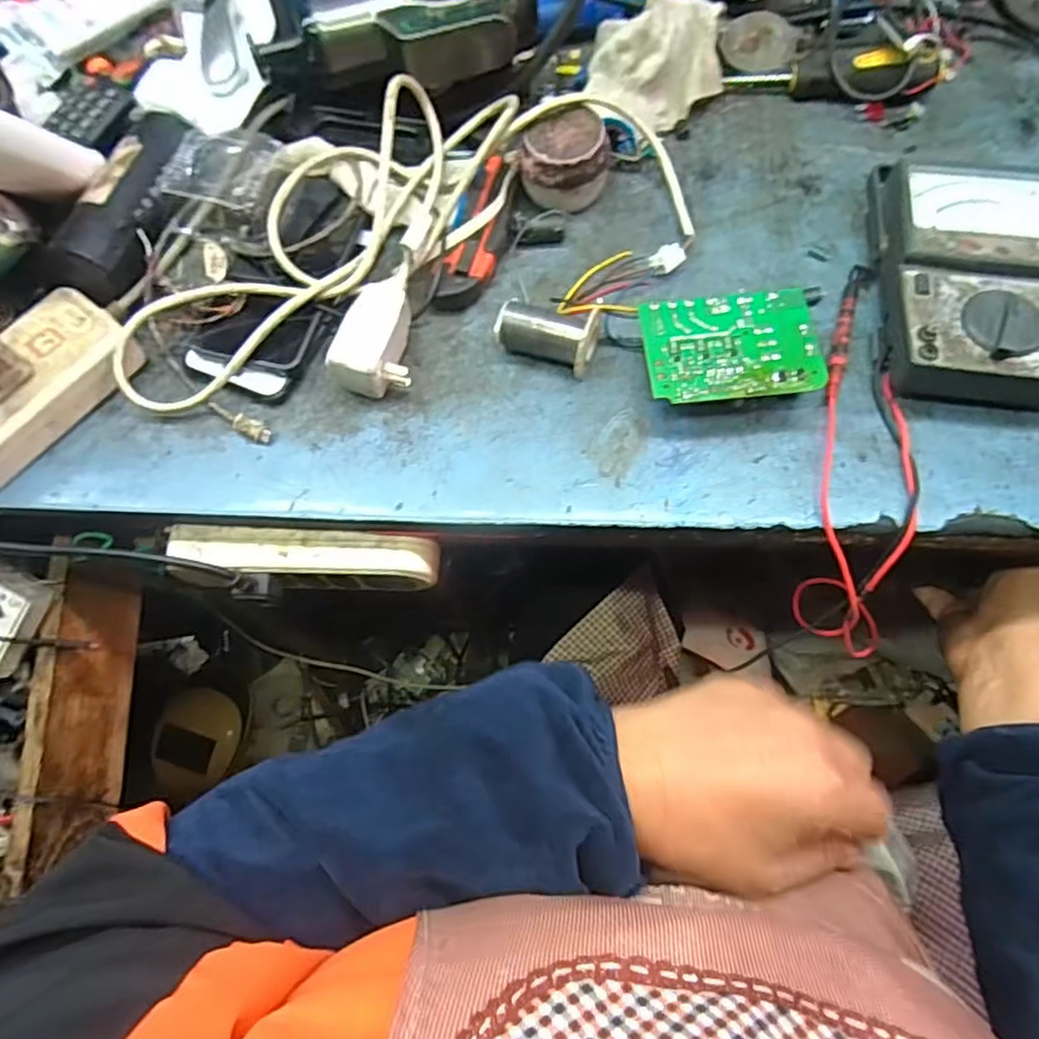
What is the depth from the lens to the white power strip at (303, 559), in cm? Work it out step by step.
Edge pixels: (164, 549), (441, 563)
Real size across the view: about 18.4 cm
Size in pixels = sqrt((441 - 164)^2 + (563 - 549)^2) = 277 px
Focal length: about 670 px
Distance from the camera = focal length * real size / size in pixels = 670 * 18.4 / 277 = 44.5 cm
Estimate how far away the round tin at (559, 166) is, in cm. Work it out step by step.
Edge pixels: (565, 109), (565, 213)
Real size across the view: about 7.5 cm
Size in pixels = 213 - 109 = 104 px
Distance from the camera = focal length * real size / size in pixels = 670 * 7.5 / 104 = 48.3 cm
